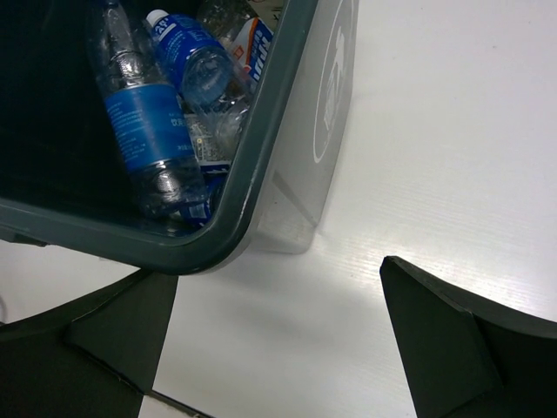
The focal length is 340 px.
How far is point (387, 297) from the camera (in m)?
0.14
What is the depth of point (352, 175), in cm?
44.4
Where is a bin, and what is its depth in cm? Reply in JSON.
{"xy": [50, 145], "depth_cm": 29.9}
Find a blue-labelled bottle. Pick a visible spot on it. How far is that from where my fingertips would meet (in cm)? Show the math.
Where the fingertips would meet: at (278, 263), depth ~ 14.9 cm
Blue-labelled bottle: at (142, 104), depth ~ 28.7 cm
Forward = object depth - fingertip depth = 28.7 - 14.9 = 13.8 cm
Right of the fingertips ~ -11.7 cm
Down from the fingertips ~ -11.4 cm
Straight-line distance = sqrt(forward**2 + right**2 + down**2) = sqrt(13.8**2 + (-11.7)**2 + (-11.4)**2) = 21.4 cm
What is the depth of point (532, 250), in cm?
38.7
